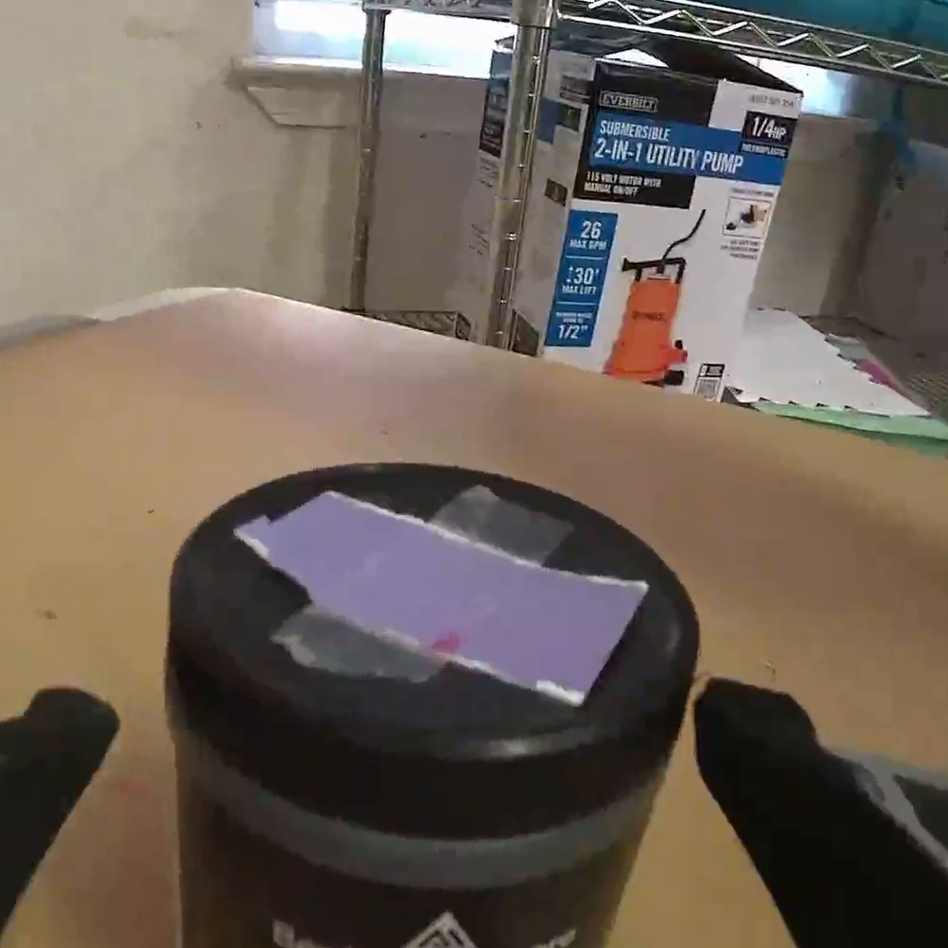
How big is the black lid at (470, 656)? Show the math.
Actual size ≈ 6.3 cm
Edge pixels: (170, 615), (689, 686)
Size in the image = √((689 − 170)² + (686 − 615)²) = 524 px
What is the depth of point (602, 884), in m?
0.113
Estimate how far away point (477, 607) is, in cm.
11.6
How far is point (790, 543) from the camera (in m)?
0.318
